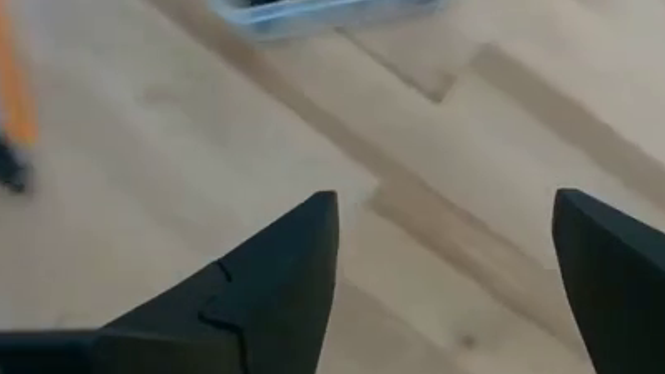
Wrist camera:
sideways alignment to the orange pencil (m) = 0.198 to the left
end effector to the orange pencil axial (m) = 0.148
